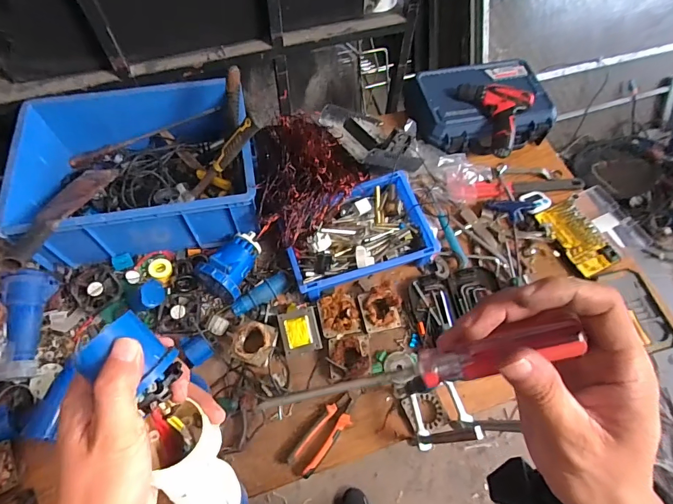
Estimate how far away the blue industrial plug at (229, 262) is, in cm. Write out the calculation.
Edges: (205, 286), (258, 243)
True size parallel to the image plane ≈ 14.6 cm
Size in the image = √((258 - 205)² + (286 - 243)²) = 68 px
Focal length ≈ 400 px
Distance = focal length × true size / size in the image = 400 × 14.6 / 68 = 85.9 cm
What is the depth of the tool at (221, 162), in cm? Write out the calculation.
Edges: (253, 121), (191, 195)
True size parallel to the image plane ≈ 20.9 cm
Size in the image = √((253 - 191)² + (195 - 121)²) = 97 px
Distance = focal length × true size / size in the image = 400 × 20.9 / 97 = 86.2 cm
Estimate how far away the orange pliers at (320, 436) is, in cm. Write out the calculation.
Edges: (351, 397), (293, 471)
True size parallel to the image plane ≈ 17.7 cm
Size in the image = √((351 - 293)² + (471 - 397)²) = 94 px
Distance = focal length × true size / size in the image = 400 × 17.7 / 94 = 75.3 cm
